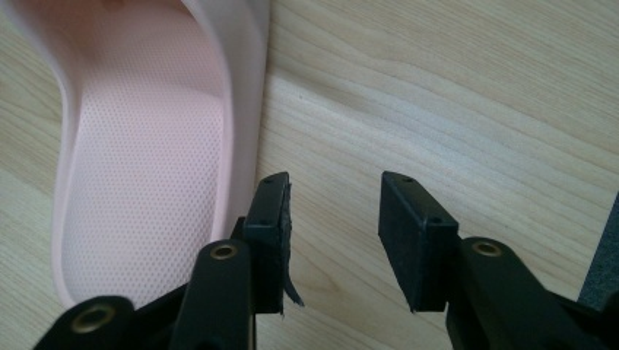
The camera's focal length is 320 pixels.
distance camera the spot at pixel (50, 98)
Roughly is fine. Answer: 19 centimetres
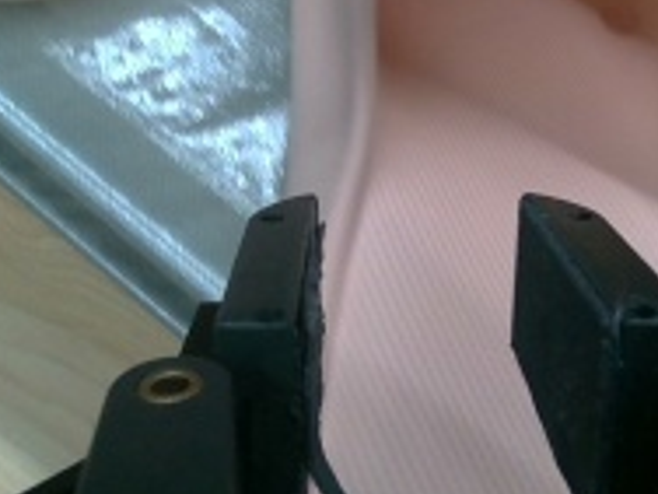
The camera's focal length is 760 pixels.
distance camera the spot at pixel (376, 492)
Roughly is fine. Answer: 17 centimetres
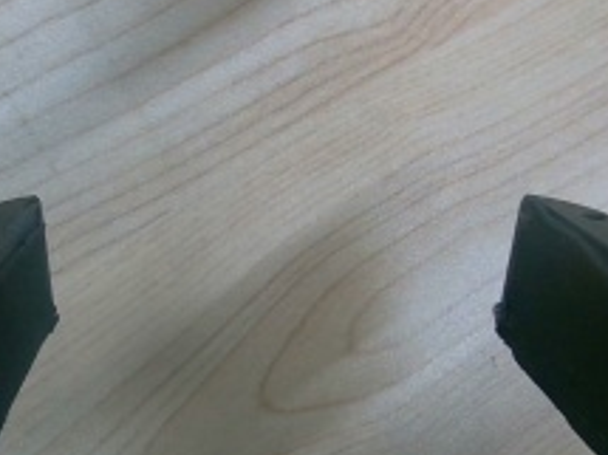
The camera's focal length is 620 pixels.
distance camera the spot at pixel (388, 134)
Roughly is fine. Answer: 14 centimetres
